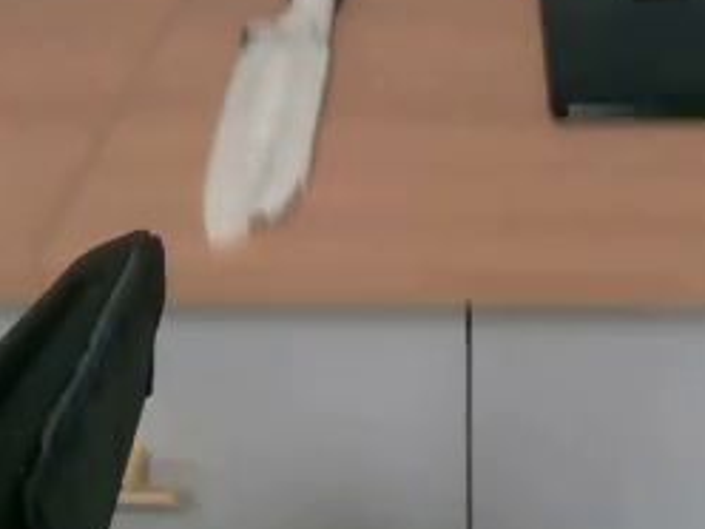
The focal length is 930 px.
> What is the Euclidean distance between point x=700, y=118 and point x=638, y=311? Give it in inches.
4in.
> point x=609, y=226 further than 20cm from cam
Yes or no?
Yes.
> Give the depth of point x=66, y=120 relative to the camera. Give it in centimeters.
45cm.
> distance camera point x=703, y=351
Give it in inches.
15in.
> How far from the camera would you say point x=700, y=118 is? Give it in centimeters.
42cm.
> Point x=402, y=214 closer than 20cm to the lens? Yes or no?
No.
